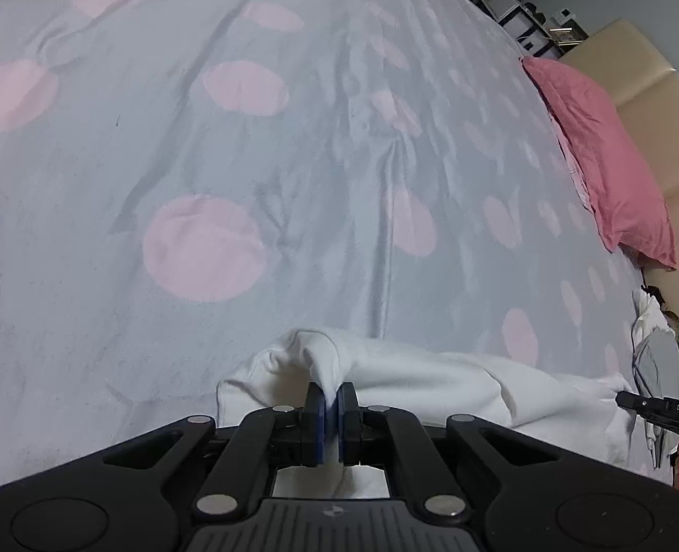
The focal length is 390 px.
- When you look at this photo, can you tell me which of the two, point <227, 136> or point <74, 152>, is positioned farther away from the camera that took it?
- point <227, 136>
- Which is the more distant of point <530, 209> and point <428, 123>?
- point <530, 209>
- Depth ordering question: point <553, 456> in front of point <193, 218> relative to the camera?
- yes
